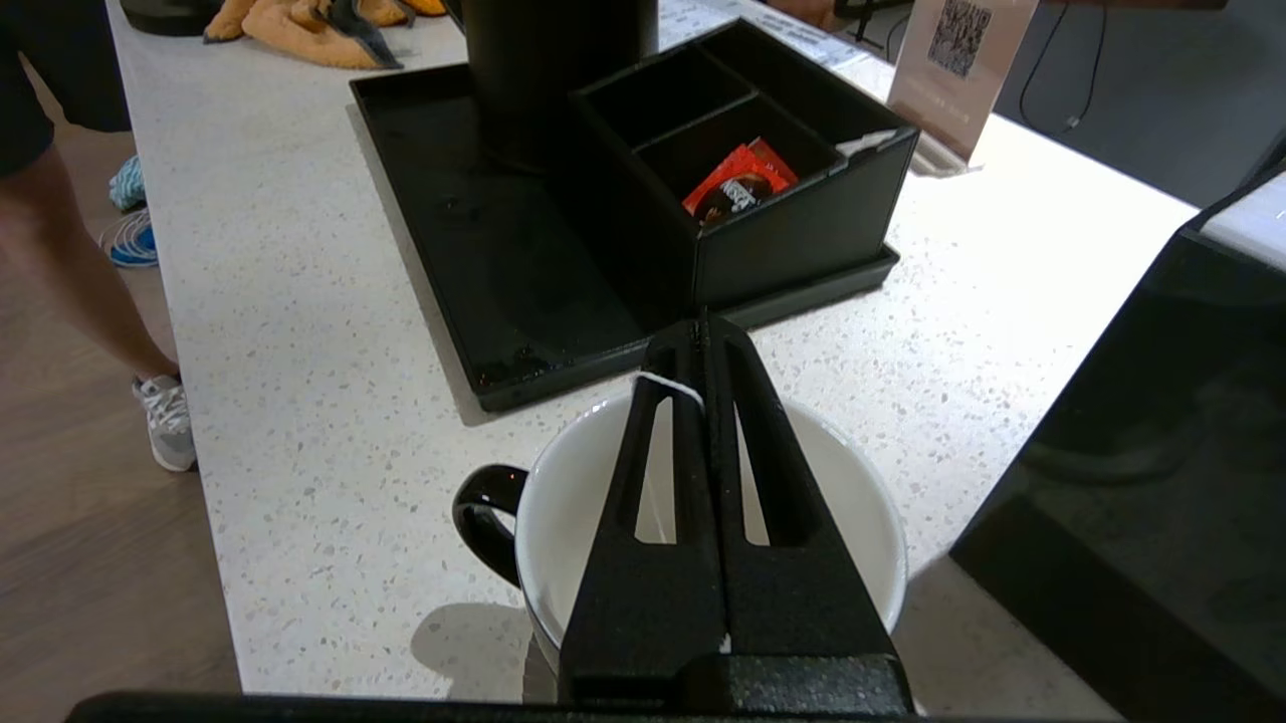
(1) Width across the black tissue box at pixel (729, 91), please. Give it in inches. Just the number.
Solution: 7.1
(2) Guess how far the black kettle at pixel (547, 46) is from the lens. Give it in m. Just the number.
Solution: 0.383
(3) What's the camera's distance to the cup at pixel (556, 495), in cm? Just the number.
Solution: 16.0
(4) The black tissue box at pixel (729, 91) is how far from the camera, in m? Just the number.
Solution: 0.373
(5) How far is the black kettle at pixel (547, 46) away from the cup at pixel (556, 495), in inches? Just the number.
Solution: 12.4
